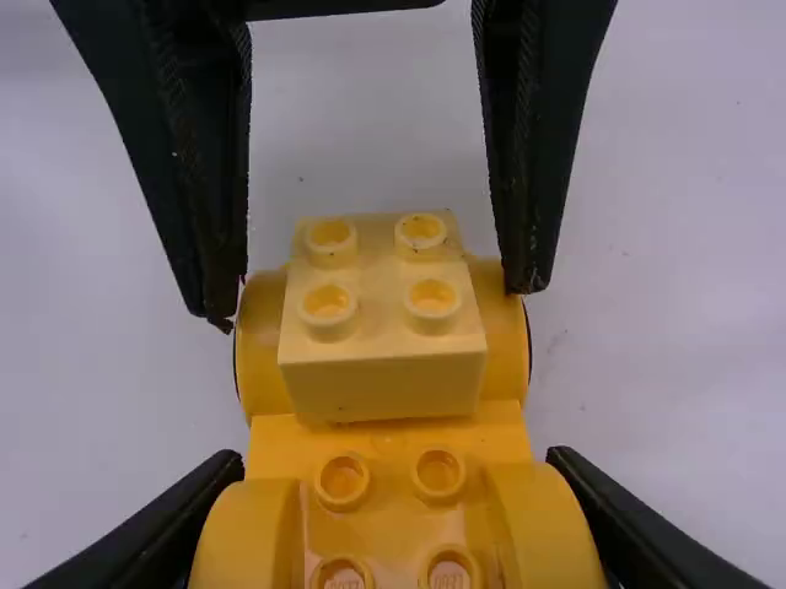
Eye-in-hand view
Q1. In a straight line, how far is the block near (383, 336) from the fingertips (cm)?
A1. Around 3.4 cm.

